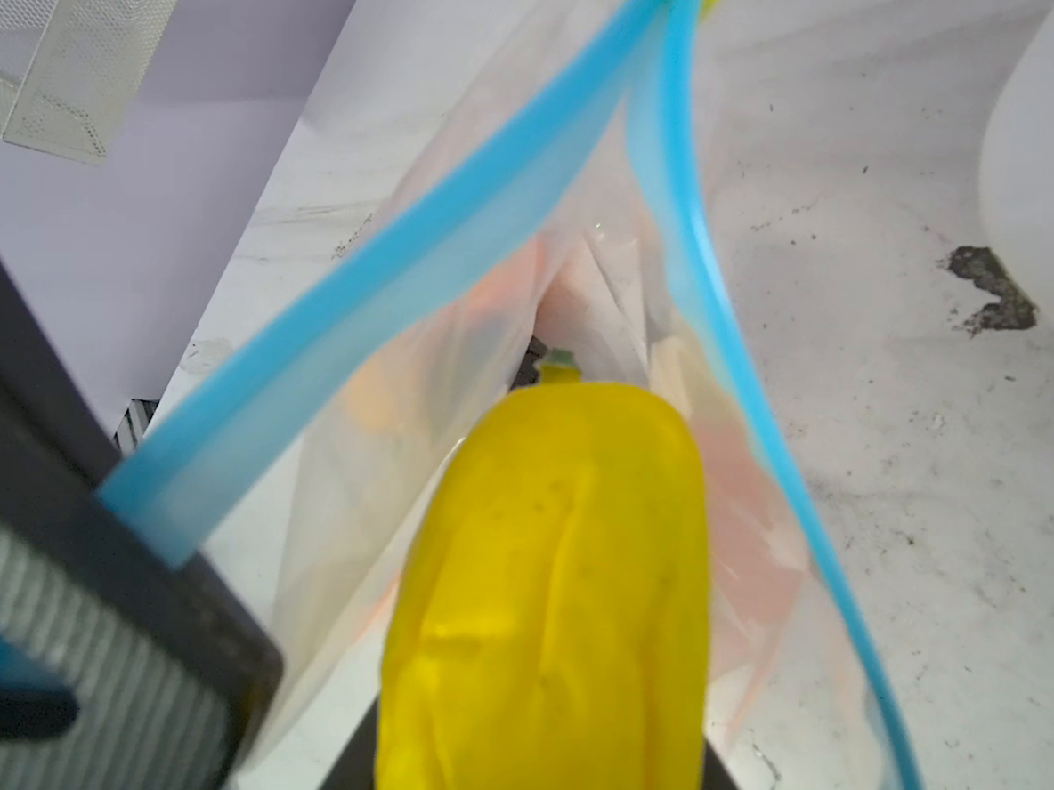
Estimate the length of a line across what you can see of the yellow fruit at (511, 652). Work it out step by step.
True size ≈ 3.8 cm
Endpoints: (386, 647), (706, 660)
Size in the image = √((706 - 386)² + (660 - 647)²) = 320 px
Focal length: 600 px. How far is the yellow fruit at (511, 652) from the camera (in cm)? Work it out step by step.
Distance = focal length · true size / size in the image = 600 · 3.8 / 320 = 7.1 cm
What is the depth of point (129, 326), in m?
0.603
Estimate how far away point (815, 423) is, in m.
0.216
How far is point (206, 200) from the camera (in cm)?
57.6
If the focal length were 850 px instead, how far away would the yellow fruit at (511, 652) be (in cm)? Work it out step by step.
Distance = focal length · true size / size in the image = 850 · 3.8 / 320 = 10.1 cm
